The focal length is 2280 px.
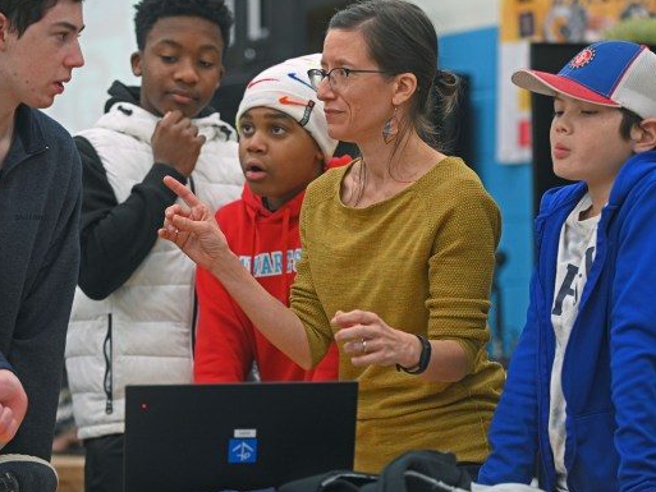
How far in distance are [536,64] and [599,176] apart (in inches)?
112

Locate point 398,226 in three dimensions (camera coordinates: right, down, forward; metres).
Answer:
(0.12, -0.03, 3.89)

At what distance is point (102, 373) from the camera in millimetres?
4760

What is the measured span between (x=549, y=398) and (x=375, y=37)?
2.59 ft

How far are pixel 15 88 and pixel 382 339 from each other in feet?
2.98

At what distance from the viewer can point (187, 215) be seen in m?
3.98

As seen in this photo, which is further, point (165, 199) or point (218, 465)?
point (165, 199)

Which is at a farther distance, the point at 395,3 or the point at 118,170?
the point at 118,170

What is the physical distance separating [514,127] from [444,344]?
661cm

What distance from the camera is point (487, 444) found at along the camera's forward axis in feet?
12.7

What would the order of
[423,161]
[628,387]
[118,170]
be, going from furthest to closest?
[118,170], [423,161], [628,387]

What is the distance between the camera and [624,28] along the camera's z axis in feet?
30.0

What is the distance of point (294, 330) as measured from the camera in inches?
158

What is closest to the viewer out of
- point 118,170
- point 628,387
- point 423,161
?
point 628,387

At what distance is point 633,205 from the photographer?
3318 millimetres

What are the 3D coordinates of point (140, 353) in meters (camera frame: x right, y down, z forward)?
(-0.39, 0.22, 4.74)

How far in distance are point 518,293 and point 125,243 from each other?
5760 millimetres

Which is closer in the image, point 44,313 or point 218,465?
point 218,465

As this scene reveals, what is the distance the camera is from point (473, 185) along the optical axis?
387 centimetres

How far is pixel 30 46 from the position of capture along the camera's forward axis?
3946 mm

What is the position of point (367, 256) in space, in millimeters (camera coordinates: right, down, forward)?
(68, 18, 3907)

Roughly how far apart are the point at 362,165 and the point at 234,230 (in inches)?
20.0

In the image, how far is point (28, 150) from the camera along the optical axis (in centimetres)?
403
